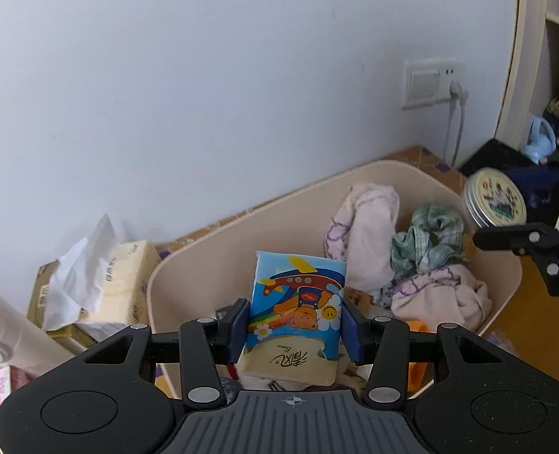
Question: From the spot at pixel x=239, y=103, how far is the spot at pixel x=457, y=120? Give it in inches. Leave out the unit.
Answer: 19.0

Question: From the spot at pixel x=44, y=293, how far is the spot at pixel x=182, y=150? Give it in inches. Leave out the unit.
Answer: 10.8

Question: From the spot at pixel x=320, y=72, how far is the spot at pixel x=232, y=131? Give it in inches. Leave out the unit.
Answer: 5.8

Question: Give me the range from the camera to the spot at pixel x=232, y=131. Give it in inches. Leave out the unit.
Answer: 15.4

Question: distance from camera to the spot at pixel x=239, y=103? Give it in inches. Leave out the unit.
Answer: 14.5

